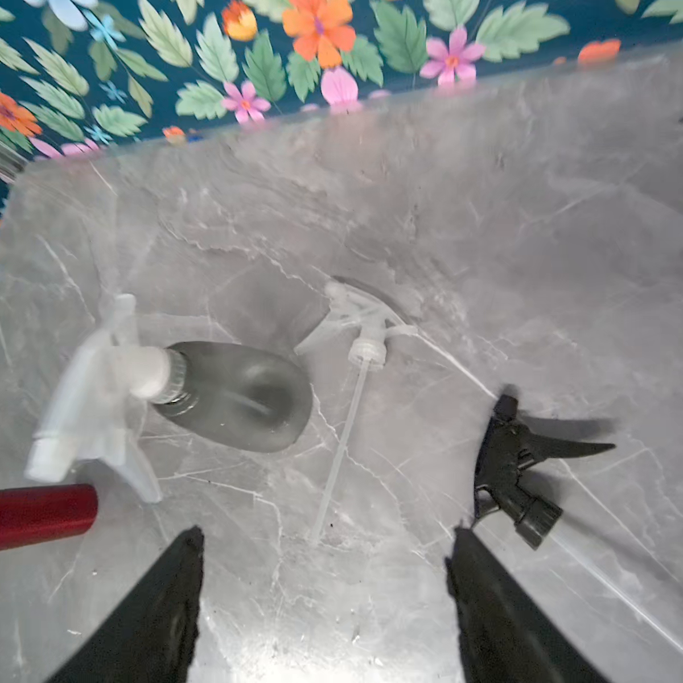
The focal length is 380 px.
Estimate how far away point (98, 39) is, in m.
0.42
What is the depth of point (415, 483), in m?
0.30
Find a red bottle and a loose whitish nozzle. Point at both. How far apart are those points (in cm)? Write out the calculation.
Red bottle: at (8, 516), depth ≈ 33.2 cm
Loose whitish nozzle: at (364, 340), depth ≈ 33.0 cm
Gap across the image ≈ 34.1 cm
Depth gap = 33.2 − 33.0 = 0.2 cm
Total distance = √(gap across the image² + depth gap²) = √(34.1² + 0.2²) = 34.1 cm
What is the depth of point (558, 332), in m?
0.29
